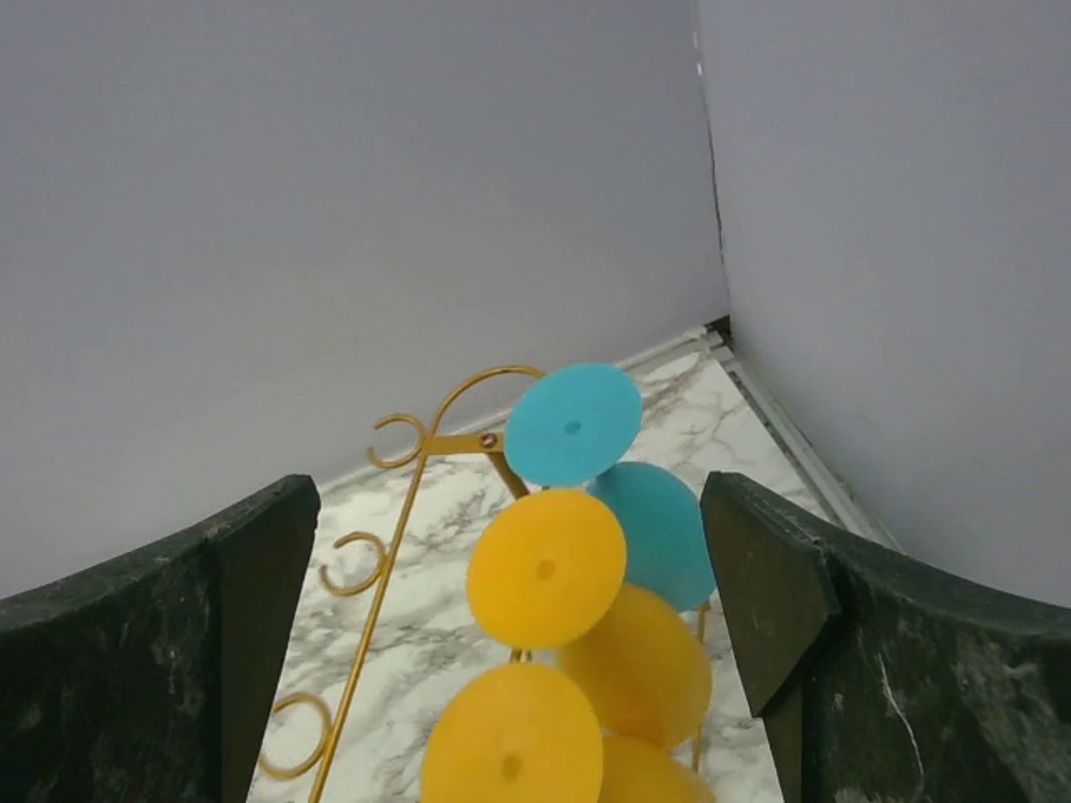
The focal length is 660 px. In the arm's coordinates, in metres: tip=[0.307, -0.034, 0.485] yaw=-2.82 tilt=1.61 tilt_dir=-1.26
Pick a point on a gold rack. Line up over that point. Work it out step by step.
Gold rack: pixel (432, 444)
Going straight down, the gripper lands at: (656, 749)
Gap right in the image: about -0.091 m
Gap up in the image: about 0.143 m
Image right, in the arm's axes = (cos(yaw), sin(yaw)) = (cos(-2.82), sin(-2.82)) = (-0.949, -0.316)
Image up, in the arm's axes = (-sin(yaw), cos(yaw)) = (0.316, -0.949)
Move = gap right * image right + gap up * image up = -0.091 * (-0.949, -0.316) + 0.143 * (0.316, -0.949) = (0.132, -0.107) m
Target = tip + move = (0.307, -0.034) + (0.132, -0.107) = (0.439, -0.141) m
Length of the move = sqrt(0.132^2 + (-0.107)^2) = 0.170 m
Already lined up (within 0.02 m)? 0.170 >= 0.02, so no
